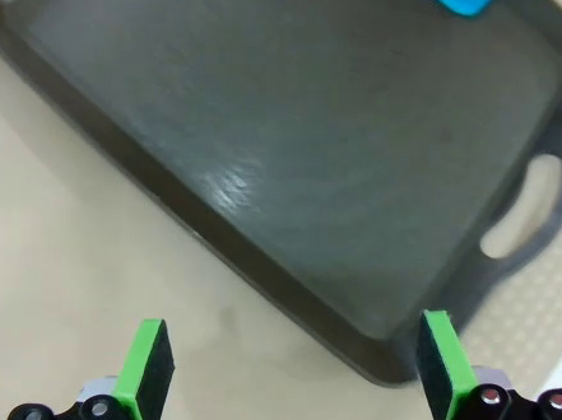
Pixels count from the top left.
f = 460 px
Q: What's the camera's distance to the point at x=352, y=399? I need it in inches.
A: approx. 10.3 in
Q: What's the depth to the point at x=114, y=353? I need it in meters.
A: approx. 0.258 m
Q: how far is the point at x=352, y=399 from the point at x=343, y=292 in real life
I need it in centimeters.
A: approx. 6.7 cm
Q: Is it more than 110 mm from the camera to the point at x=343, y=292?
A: yes
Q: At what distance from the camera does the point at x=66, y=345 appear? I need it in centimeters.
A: approx. 25.7 cm
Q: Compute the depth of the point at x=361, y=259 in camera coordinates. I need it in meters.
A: approx. 0.267 m
